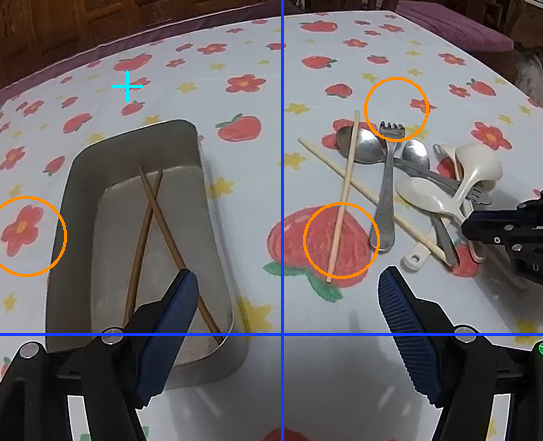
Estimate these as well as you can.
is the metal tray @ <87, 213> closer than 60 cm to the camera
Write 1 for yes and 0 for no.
1
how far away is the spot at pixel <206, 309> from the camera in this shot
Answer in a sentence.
The distance from the camera to the spot at pixel <206, 309> is 20.9 cm.
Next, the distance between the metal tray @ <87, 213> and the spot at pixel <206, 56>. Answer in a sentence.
The segment joining the metal tray @ <87, 213> and the spot at pixel <206, 56> has a length of 36.1 cm.
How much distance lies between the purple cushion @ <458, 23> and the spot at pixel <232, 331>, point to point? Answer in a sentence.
A straight line from the purple cushion @ <458, 23> to the spot at pixel <232, 331> would be 129.2 cm long.
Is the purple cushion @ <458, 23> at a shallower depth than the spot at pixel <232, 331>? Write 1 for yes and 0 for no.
0
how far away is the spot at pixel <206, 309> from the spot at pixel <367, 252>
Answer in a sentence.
As the crow flies, the spot at pixel <367, 252> to the spot at pixel <206, 309> is 12.5 cm.
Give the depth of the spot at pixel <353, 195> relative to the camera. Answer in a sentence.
In this image, the depth of the spot at pixel <353, 195> is roughly 26.5 cm.
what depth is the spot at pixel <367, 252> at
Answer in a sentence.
The estimated depth of the spot at pixel <367, 252> from the camera is 22.9 cm.
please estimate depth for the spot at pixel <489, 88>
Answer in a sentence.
The photo places the spot at pixel <489, 88> at a depth of 37.9 cm.
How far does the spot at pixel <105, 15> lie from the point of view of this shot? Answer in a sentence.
The spot at pixel <105, 15> sits 92.9 cm from the camera.
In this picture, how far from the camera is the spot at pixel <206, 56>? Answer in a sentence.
The depth of the spot at pixel <206, 56> is 47.6 cm.
